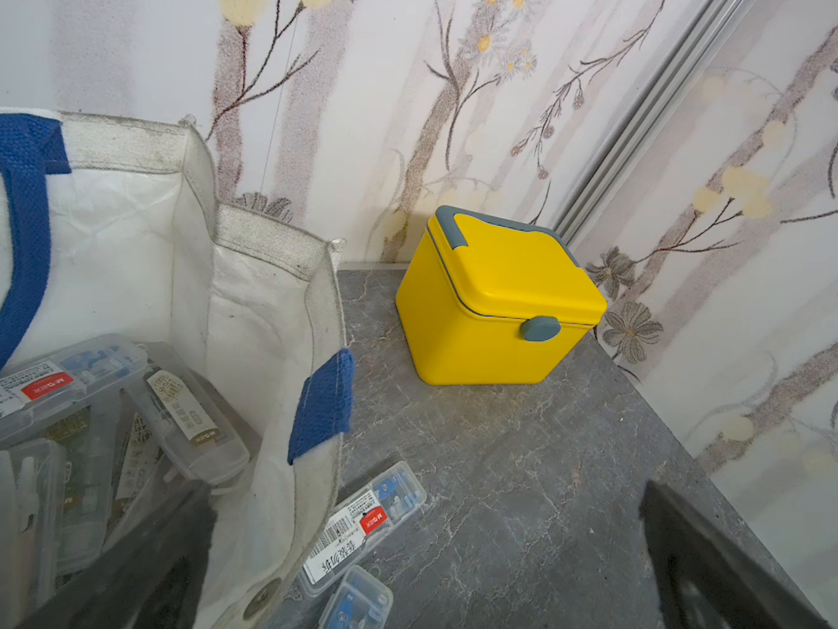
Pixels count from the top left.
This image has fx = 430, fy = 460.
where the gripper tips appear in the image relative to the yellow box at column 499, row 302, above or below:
below
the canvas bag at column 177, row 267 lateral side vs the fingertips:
left
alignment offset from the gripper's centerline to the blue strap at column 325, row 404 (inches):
left: 1.7 and down: 1.8
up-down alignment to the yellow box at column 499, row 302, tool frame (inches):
down: 5.6
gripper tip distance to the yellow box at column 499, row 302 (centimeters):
34.2
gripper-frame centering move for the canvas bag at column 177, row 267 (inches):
left: 6.9 and down: 2.1
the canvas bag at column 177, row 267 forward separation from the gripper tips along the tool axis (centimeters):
20.4
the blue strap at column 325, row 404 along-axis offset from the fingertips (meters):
0.075
